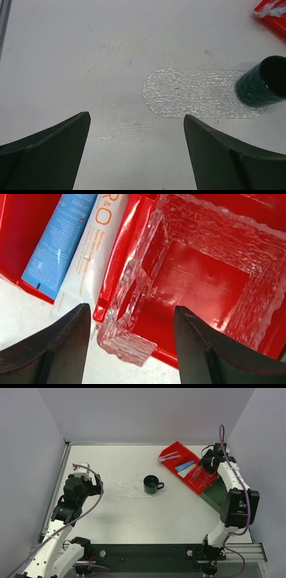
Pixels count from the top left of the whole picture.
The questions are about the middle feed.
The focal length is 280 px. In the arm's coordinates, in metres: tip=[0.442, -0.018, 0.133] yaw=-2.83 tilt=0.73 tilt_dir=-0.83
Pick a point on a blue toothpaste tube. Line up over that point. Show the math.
Blue toothpaste tube: pixel (67, 224)
Where the gripper would land: (179, 268)
Offset right in the image ≈ -0.098 m
Offset up in the image ≈ 0.042 m
Image right, in the arm's axes = (cos(yaw), sin(yaw)) = (cos(-2.83), sin(-2.83)) = (-0.952, -0.307)
Image up, in the arm's axes = (-sin(yaw), cos(yaw)) = (0.307, -0.952)
Move = offset right × image right + offset up × image up = -0.098 × (-0.952, -0.307) + 0.042 × (0.307, -0.952) = (0.106, -0.010) m
Goal = tip + move = (0.442, -0.018) + (0.106, -0.010) = (0.548, -0.028) m
Length of the move = √(0.106² + (-0.010)²) = 0.106 m
Lined up already (within 0.02 m)? 0.106 ≥ 0.02, so no
